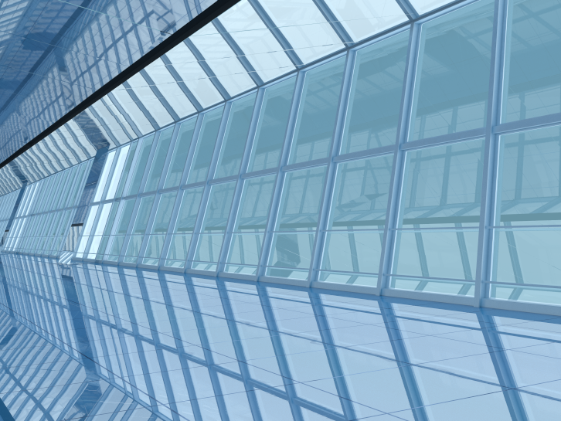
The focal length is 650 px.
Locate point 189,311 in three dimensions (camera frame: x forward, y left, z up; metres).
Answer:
(9.46, 1.22, -1.28)

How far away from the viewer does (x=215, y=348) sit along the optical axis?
6623 millimetres

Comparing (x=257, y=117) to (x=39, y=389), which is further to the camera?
(x=257, y=117)

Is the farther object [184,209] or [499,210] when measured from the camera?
[499,210]

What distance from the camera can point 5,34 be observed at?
939 centimetres

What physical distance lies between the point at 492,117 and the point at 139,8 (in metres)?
5.16

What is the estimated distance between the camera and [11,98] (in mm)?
13535

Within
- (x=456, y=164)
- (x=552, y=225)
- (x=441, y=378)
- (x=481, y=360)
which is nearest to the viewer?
(x=441, y=378)

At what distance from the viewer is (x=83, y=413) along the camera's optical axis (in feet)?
14.7

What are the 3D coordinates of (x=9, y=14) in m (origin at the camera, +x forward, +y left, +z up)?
(8.50, 3.72, 2.59)

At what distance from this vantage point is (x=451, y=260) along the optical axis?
49544mm

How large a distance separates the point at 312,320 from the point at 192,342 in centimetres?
174

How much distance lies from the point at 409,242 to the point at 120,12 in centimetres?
4083

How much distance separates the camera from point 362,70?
155ft

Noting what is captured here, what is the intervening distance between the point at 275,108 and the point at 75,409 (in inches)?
1500

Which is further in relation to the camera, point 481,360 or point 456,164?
point 456,164

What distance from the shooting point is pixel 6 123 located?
16308 mm

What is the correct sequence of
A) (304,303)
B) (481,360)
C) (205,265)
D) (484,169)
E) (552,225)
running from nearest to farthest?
(481,360) → (552,225) → (484,169) → (304,303) → (205,265)

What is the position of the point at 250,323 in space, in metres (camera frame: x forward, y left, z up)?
(8.18, 0.35, -1.22)

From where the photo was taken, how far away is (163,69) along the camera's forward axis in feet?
35.7

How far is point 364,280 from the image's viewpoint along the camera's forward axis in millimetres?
44173

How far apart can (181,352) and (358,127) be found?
4036 centimetres

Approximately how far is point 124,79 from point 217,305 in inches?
164
